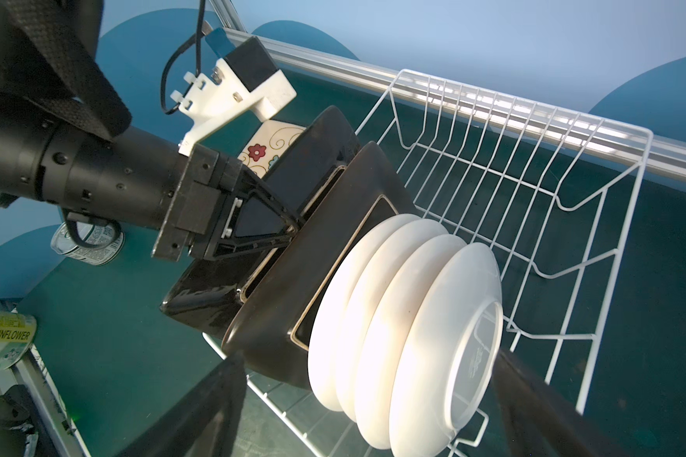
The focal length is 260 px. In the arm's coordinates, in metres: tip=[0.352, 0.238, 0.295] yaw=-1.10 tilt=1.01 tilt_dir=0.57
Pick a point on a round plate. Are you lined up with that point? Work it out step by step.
Round plate: pixel (409, 286)
Going straight down, the gripper lands at: (386, 371)
Offset right in the picture ≈ 0.023 m
Offset up in the picture ≈ 0.054 m
Picture right, in the arm's axes = (cos(yaw), sin(yaw)) = (cos(-1.10), sin(-1.10)) = (0.454, -0.891)
Picture up, in the arm's axes = (-sin(yaw), cos(yaw)) = (0.891, 0.454)
Move = offset right * picture right + offset up * picture up = 0.023 * (0.454, -0.891) + 0.054 * (0.891, 0.454) = (0.059, 0.004) m
Target = tip + move = (0.352, 0.238) + (0.059, 0.004) = (0.411, 0.242) m
Length of the move = sqrt(0.059^2 + 0.004^2) = 0.059 m
Lined up (within 0.02 m)? 0.059 >= 0.02, so no
